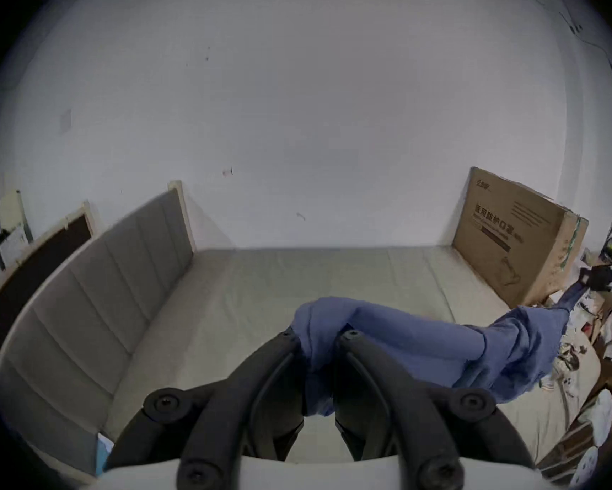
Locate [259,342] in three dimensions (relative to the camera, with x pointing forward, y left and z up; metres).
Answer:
(0.546, 0.138, -0.289)

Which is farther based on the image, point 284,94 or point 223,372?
point 284,94

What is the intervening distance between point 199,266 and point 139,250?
1.113ft

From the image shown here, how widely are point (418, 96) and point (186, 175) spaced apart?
1.131m

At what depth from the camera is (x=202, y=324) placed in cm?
59.2

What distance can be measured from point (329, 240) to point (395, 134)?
1.964 ft

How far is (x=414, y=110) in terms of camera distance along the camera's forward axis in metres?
0.682

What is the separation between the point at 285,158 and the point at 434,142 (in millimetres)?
714

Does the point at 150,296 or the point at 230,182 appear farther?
the point at 230,182

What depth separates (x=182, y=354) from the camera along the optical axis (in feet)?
1.583

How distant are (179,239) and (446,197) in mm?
1355

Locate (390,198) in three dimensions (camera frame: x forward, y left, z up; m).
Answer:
(0.897, -0.405, 0.225)

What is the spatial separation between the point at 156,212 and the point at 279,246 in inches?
23.53

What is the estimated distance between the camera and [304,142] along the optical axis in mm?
774

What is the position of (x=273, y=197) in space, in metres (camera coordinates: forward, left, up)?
(0.890, 0.148, 0.213)

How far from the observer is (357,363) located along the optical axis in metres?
0.072

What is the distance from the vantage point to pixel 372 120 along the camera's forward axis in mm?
723

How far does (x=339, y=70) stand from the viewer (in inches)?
24.13

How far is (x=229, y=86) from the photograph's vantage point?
635 mm

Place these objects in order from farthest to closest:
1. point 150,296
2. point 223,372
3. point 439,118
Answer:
point 439,118 > point 150,296 > point 223,372

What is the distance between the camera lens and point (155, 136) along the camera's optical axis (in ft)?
2.314

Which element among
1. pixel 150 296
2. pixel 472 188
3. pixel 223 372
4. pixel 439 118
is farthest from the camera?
pixel 472 188

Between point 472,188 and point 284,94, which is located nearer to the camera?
point 284,94
